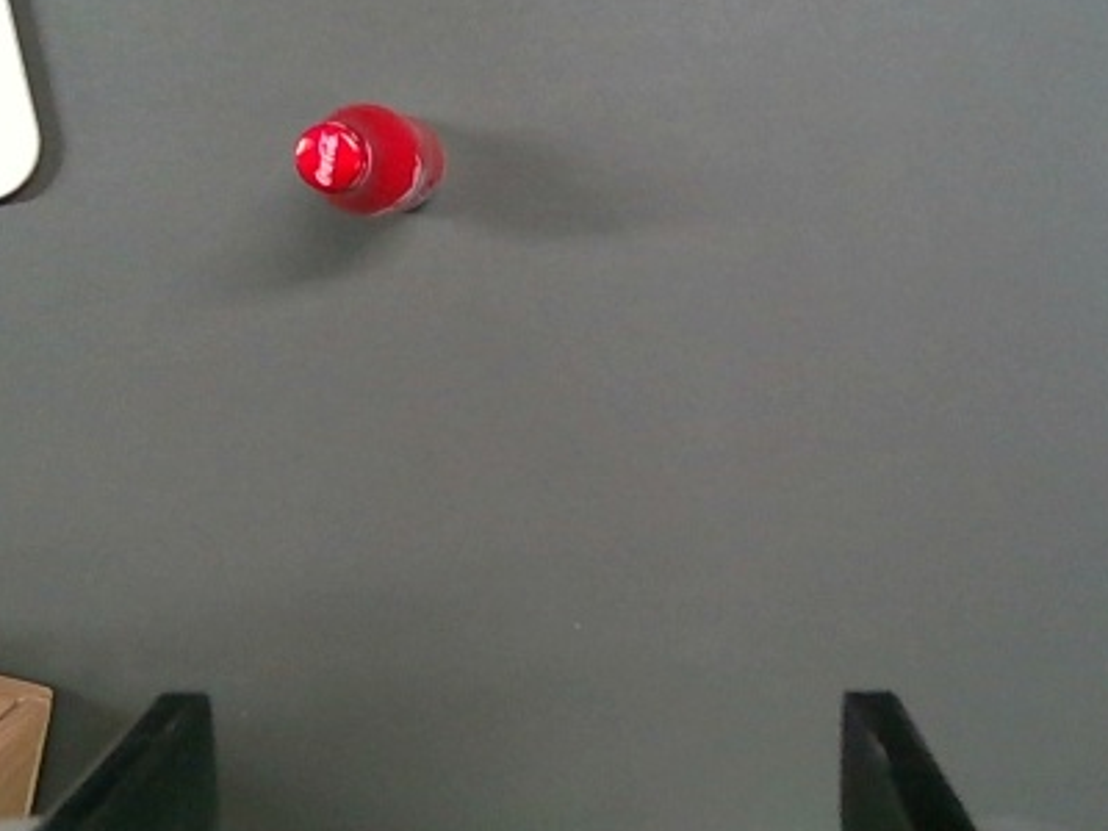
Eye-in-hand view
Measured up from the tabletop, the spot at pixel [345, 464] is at 0.000m.
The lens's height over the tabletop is 0.628m.
